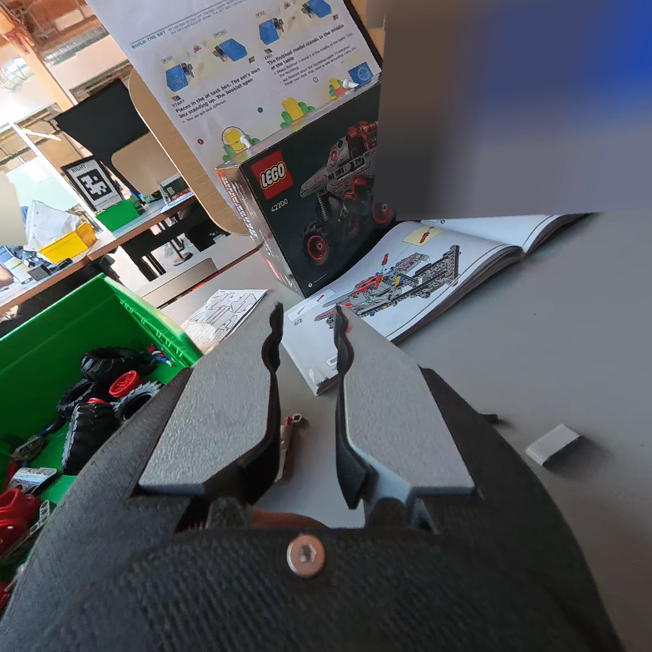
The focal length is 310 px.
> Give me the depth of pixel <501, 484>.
6.5 cm.
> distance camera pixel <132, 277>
308.2 cm.
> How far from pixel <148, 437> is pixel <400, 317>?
20.9 cm.
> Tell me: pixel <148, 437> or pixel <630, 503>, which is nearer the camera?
Pixel <148, 437>.
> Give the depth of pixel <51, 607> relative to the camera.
4.4 cm.
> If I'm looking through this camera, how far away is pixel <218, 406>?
7.9 cm.
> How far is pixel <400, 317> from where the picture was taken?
25.1 cm.
